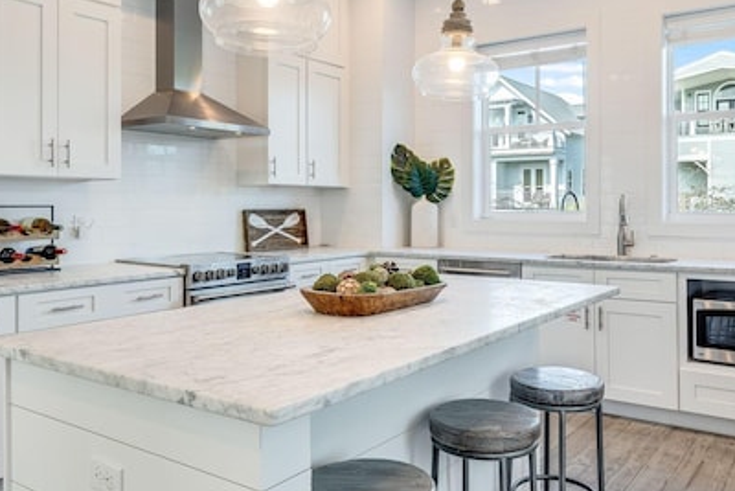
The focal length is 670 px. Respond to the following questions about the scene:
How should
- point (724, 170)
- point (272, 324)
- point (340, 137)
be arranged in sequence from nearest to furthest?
point (272, 324)
point (724, 170)
point (340, 137)

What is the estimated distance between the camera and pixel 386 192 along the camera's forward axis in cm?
525

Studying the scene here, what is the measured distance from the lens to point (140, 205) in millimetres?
4318

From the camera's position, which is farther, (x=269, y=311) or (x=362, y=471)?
(x=269, y=311)

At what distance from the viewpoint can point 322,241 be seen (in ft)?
18.4

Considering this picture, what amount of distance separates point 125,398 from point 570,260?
3.14 meters

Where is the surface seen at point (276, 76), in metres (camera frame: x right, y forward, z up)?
(-0.63, 4.75, 1.18)

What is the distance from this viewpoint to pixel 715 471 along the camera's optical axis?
10.4 ft

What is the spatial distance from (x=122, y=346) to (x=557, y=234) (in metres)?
3.73

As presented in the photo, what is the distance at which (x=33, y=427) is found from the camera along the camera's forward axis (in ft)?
5.71

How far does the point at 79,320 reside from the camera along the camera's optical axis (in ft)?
10.6

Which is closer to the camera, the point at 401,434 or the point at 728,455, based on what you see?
the point at 401,434

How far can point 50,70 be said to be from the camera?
11.3 feet

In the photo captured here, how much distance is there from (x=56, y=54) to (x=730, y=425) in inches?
161

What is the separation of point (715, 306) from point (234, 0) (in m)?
3.02

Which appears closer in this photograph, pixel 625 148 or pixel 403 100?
pixel 625 148

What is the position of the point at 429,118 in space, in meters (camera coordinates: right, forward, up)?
(0.50, 5.47, 1.03)

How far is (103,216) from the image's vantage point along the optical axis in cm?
410

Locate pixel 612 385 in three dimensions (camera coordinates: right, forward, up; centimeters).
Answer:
(148, 399, -84)

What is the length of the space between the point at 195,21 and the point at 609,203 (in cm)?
298

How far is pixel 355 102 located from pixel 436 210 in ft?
3.52

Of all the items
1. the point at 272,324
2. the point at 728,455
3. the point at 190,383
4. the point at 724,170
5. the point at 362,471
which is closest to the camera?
the point at 190,383

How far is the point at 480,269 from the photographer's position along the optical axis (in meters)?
4.43
